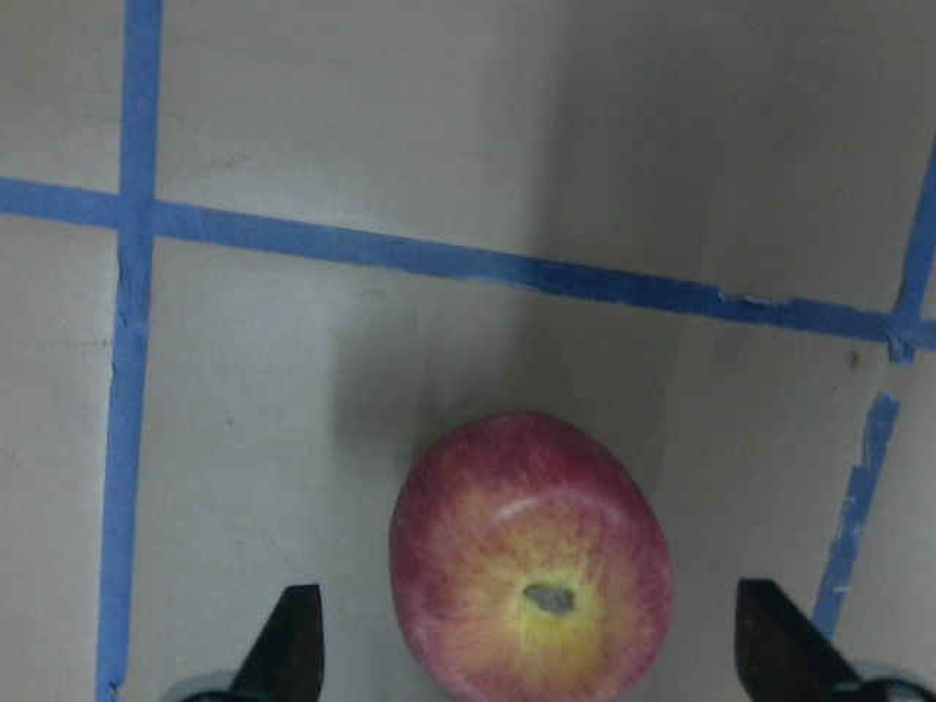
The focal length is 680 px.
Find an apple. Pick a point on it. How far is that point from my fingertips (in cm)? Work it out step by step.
Where the fingertips would meet: pixel (524, 596), depth ≈ 16.0 cm
Apple: pixel (531, 574), depth ≈ 15.8 cm
Forward = object depth - fingertip depth = 15.8 - 16.0 = -0.2 cm
Right of the fingertips ≈ 0.1 cm
Down from the fingertips ≈ -0.6 cm
Straight-line distance = √(forward² + right² + down²) = √((-0.2)² + 0.1² + (-0.6)²) = 0.6 cm
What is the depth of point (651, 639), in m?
0.166
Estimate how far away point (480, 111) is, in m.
0.196
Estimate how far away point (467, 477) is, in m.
0.167
